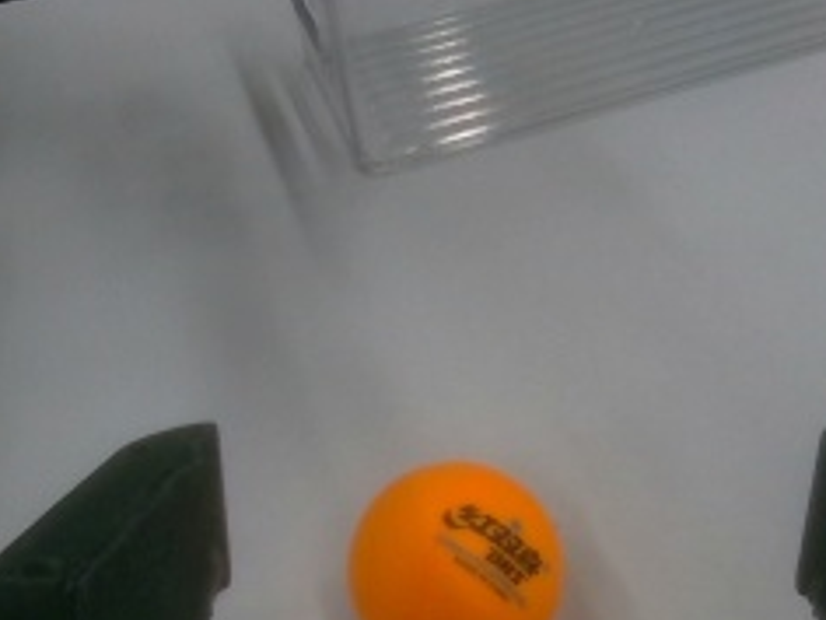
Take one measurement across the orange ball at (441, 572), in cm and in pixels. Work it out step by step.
True span ≈ 3.7 cm
Endpoints: (351, 572), (561, 572)
Span in pixels = 561 - 351 = 210 px
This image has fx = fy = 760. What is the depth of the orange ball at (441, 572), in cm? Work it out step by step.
Distance from the camera = focal length * true span / span in pixels = 760 * 3.7 / 210 = 13.4 cm
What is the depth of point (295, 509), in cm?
18.0
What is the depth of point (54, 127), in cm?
29.1
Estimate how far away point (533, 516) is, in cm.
13.2
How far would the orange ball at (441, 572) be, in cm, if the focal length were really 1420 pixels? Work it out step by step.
Distance from the camera = focal length * true span / span in pixels = 1420 * 3.7 / 210 = 25.0 cm
